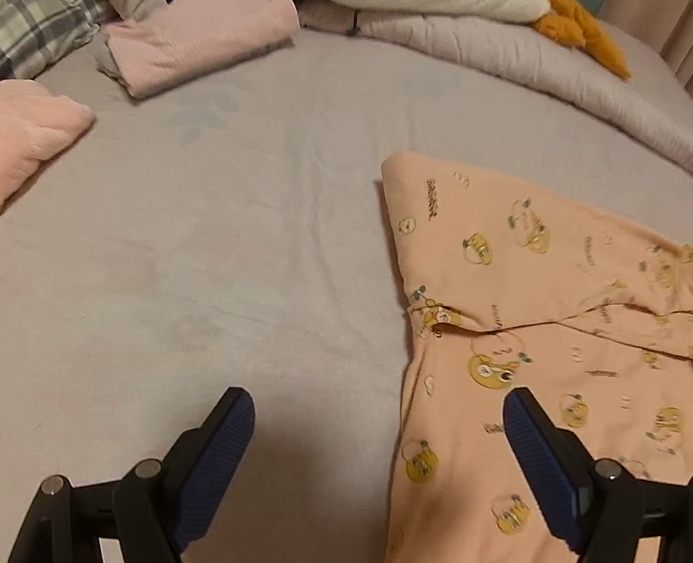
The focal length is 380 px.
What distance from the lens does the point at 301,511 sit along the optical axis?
167mm

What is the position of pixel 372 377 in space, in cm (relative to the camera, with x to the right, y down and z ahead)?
(1.5, 5.6, 21.5)

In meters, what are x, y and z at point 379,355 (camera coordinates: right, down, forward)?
(0.019, 0.045, 0.224)

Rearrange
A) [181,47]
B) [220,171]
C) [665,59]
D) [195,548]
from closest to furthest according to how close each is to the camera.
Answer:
[195,548] < [220,171] < [181,47] < [665,59]

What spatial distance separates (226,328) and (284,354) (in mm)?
40

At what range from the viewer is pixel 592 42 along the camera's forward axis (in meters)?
0.570

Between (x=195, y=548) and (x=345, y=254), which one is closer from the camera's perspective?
(x=195, y=548)

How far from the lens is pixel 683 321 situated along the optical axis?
26.6cm

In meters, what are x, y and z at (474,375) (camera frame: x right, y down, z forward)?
(0.079, 0.059, 0.218)

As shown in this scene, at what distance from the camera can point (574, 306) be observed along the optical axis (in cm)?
26.1

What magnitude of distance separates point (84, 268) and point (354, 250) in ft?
0.669

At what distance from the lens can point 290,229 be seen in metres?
0.270

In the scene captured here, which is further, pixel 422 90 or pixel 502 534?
pixel 422 90

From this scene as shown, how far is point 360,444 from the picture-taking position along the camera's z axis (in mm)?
192

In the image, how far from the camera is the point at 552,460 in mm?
72

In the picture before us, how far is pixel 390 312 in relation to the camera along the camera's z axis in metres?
0.241

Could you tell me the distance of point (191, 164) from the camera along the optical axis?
30.0cm

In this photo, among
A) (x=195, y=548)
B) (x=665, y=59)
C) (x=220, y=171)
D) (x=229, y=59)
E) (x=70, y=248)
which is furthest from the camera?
(x=665, y=59)

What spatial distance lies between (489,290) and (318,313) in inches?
4.49

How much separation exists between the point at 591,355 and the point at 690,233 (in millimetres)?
371

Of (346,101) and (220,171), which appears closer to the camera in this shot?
(220,171)

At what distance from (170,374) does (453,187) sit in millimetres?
228

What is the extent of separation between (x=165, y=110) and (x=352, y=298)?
0.993 ft
